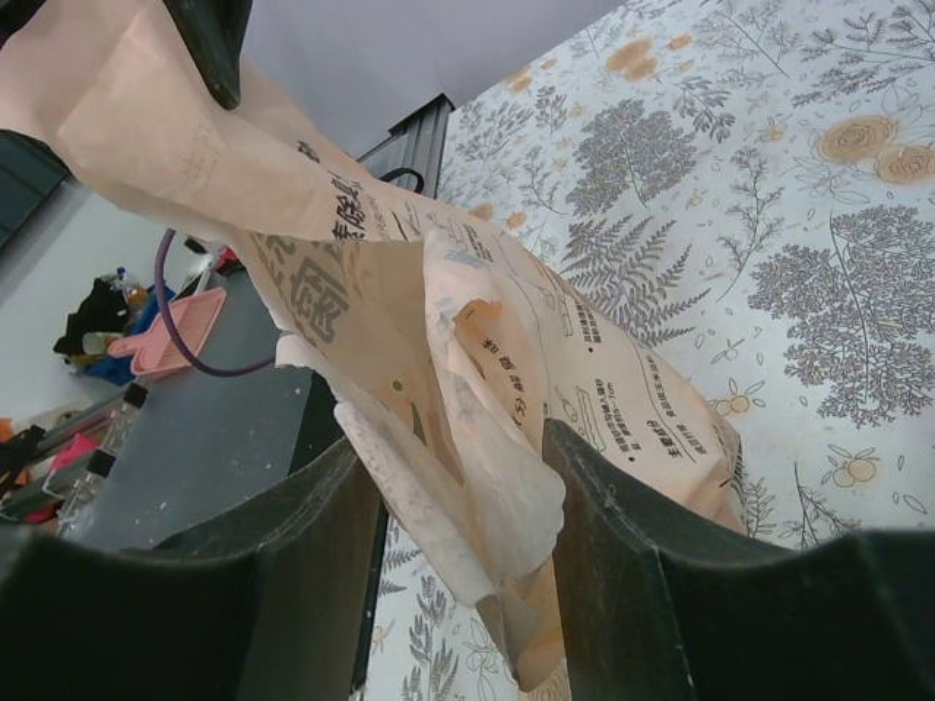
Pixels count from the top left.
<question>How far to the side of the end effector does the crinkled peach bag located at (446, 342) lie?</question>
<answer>left by 0.3 centimeters</answer>
